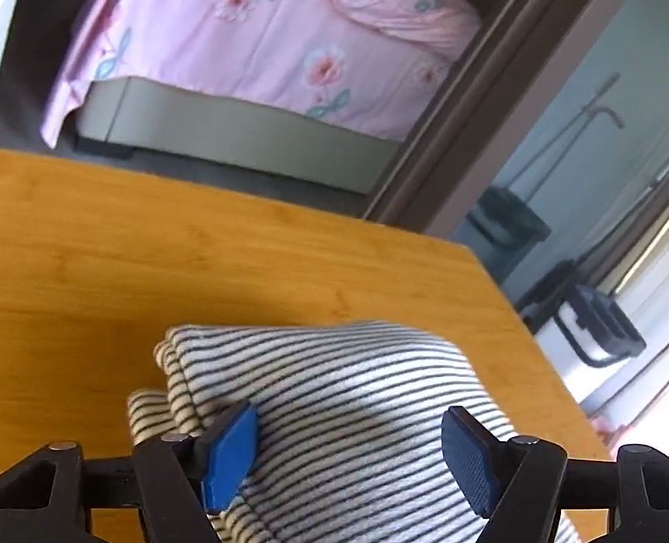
Need depth of the surface at (43, 350) from the camera. Give it in centimetres. 18.5 centimetres
Tell me the distance from the viewpoint to the surface at (644, 290). Give it in centimetres. 126.5 centimetres
Would the folded black-and-white striped garment @ (346, 408) be more than 22 centimetres from the camera in this shot? Return a boolean. False
What is the true 3D distance from the folded black-and-white striped garment @ (346, 408) to the pink floral cover @ (264, 25) in centimetres? 108.9 centimetres
Please verify whether the lens is less than 50 centimetres from the pink floral cover @ (264, 25). Return a boolean. False
For this image, is the camera closer to the surface at (352, 179) or not, when compared with the surface at (163, 85)? Return a boolean. False
How far back from the lens is the surface at (201, 449) in centimetres? 10.6 centimetres
Tell me the distance between the camera and the surface at (587, 328). Give it in centimetres. 100.6 centimetres
